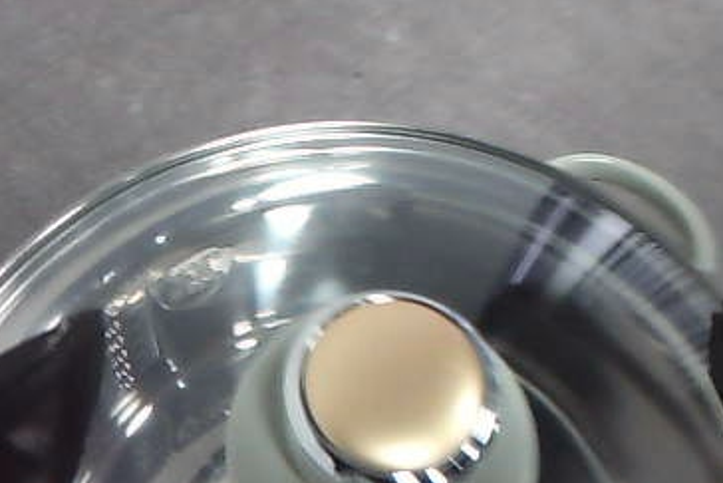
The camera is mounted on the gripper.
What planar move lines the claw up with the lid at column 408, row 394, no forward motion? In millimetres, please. left: 1 / down: 48
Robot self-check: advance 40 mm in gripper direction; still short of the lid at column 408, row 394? yep
